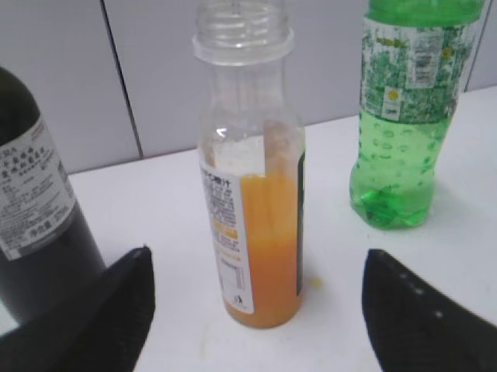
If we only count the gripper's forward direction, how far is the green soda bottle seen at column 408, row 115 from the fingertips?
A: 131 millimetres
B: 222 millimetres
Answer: A
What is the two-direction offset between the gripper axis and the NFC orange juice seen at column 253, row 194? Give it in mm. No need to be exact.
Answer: Left: 0 millimetres, up: 2 millimetres.
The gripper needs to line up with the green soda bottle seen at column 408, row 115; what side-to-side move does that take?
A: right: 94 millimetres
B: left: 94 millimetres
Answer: A
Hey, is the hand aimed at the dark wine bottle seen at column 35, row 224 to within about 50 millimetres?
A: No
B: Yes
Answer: A
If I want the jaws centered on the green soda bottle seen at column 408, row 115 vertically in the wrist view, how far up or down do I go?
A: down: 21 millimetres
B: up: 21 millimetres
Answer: B
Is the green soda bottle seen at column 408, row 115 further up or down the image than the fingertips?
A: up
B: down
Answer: A
